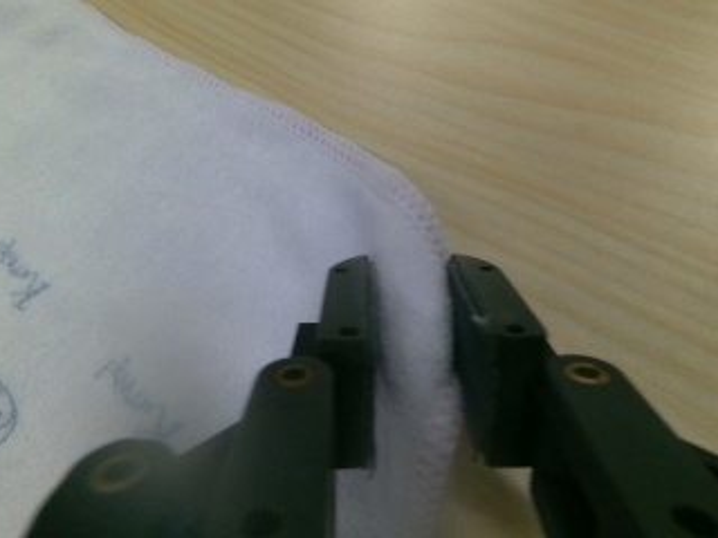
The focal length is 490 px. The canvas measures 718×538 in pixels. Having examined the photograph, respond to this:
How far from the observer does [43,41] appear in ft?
0.609

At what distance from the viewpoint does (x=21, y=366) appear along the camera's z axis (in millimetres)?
113

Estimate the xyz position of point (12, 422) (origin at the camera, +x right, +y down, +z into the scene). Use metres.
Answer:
(-0.074, 0.033, 0.104)

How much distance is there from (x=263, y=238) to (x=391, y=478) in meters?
0.065

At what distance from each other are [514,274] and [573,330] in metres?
0.019

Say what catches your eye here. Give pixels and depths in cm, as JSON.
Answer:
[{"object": "towel", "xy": [117, 225], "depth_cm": 13.4}]

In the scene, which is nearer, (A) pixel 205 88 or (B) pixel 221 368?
(B) pixel 221 368

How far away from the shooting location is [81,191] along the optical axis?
0.475 feet

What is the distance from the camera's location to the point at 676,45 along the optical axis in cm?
15.1

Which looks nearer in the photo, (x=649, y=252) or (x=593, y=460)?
(x=593, y=460)

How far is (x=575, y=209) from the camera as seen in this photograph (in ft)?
0.418

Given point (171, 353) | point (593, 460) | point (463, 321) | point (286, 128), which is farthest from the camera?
point (286, 128)

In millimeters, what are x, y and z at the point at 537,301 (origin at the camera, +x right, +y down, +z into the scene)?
(43, 8, 117)

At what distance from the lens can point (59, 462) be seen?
0.098 m

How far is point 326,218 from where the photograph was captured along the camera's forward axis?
0.390 ft

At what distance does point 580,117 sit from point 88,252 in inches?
5.61

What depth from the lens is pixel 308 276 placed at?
112 millimetres

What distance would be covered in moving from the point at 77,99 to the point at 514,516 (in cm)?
18.3
